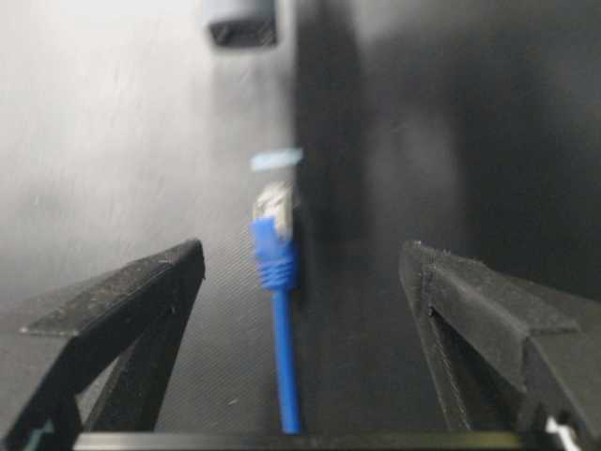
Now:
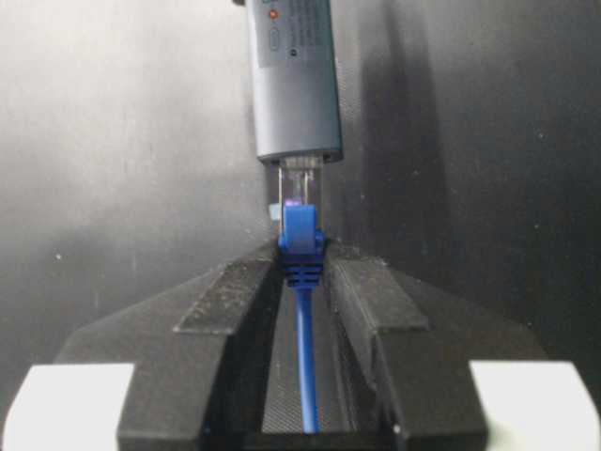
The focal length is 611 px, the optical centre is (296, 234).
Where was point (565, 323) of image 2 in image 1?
[563, 258]
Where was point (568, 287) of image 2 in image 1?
[565, 222]
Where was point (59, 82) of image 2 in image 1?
[51, 24]
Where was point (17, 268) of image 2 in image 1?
out of view
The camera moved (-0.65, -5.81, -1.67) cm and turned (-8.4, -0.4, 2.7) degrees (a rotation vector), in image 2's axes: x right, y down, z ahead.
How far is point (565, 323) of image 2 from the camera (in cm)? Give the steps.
Match in image 1: (563, 258)
Lens distortion: small
With the camera's turn undone = (563, 258) rotated by (8.4, 0.4, -2.7) degrees = (569, 155)
Shift in y = 155 - 323 = -168 px
Pixels from centre = 155 - 234 = -79 px
Depth = (focal length * move down - pixels from centre * move ahead) / shift = (611 * (-5.81) - (-79) * (-1.67)) / (-168) = (-3549.91 - 131.93) / (-168) = -3681.84 / (-168) = 21.9 cm
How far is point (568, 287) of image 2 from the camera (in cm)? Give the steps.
Match in image 1: (565, 222)
Lens distortion: small
With the camera's turn undone = (565, 222) rotated by (8.4, 0.4, -2.7) degrees = (571, 118)
Shift in y = 118 - 287 = -169 px
Pixels from centre = 118 - 234 = -116 px
Depth = (focal length * move down - pixels from centre * move ahead) / shift = (611 * (-5.81) - (-116) * (-1.67)) / (-169) = (-3549.91 - 193.72) / (-169) = -3743.63 / (-169) = 22.2 cm
